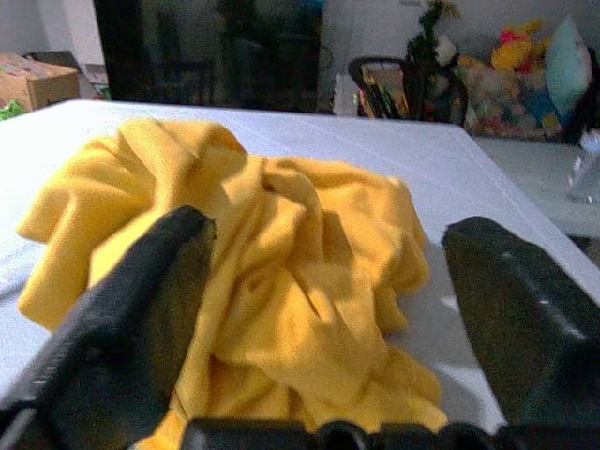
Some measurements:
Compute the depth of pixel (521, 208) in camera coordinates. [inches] 16.3 inches
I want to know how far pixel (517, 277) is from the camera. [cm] 7.2 centimetres
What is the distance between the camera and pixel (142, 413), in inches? 2.6 inches
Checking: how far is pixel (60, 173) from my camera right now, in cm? 18.3 centimetres
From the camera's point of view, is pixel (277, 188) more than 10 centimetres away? yes
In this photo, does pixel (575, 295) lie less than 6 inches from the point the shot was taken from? yes
